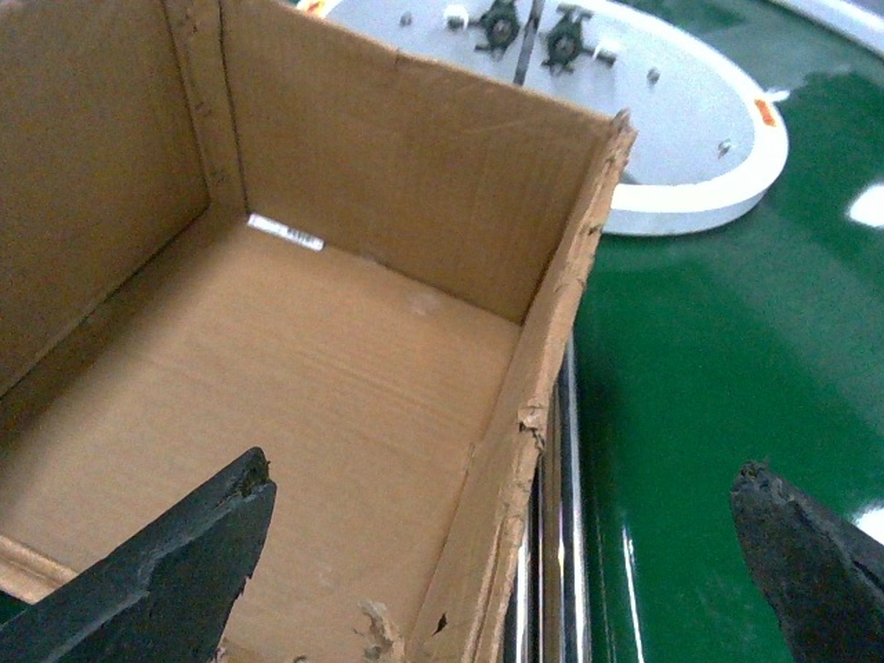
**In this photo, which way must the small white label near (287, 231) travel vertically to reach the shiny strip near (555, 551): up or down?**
Down

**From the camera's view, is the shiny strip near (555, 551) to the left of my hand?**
No

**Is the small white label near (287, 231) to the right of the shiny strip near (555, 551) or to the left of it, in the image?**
Left

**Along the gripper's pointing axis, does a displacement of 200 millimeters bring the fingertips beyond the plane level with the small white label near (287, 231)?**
No

